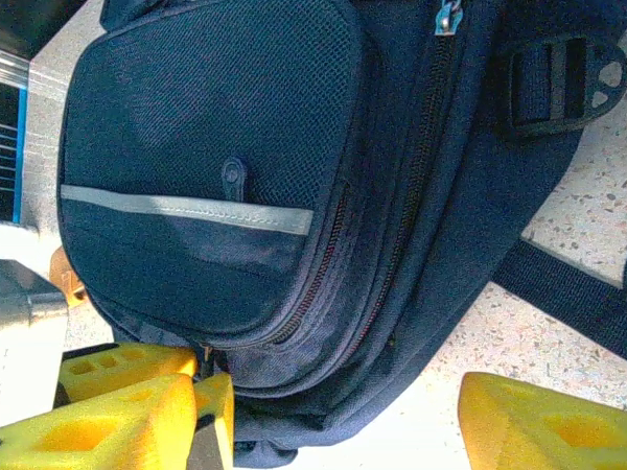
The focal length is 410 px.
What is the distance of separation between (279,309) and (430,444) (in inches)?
4.69

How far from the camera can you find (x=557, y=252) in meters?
0.180

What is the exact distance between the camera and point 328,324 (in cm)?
16.9

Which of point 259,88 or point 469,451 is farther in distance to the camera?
point 259,88

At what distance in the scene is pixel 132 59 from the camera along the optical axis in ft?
0.823

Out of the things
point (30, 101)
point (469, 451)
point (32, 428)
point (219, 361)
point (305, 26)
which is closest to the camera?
point (32, 428)

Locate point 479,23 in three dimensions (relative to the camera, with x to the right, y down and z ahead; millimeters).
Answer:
(62, -80, 153)

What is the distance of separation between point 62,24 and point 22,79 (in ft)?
0.507

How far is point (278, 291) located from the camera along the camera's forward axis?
15.9 centimetres

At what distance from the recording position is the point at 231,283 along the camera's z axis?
17.7cm

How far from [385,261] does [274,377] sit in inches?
3.06

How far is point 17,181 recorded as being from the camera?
2.256 feet

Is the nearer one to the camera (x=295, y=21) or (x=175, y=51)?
(x=295, y=21)

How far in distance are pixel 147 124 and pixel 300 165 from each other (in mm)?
117

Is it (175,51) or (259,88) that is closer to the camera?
(259,88)

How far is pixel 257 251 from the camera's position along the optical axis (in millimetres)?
169

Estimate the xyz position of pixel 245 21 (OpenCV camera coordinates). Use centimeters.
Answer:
(-3.2, -9.9, 19.0)

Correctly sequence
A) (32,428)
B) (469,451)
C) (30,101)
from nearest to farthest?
(32,428) < (469,451) < (30,101)

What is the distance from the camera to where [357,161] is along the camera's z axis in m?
0.153

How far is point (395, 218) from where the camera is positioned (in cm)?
15.9

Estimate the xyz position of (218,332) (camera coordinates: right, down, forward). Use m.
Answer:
(-0.040, 0.042, 0.175)

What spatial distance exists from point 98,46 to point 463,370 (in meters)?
0.309

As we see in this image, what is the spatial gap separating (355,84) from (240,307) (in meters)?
0.099
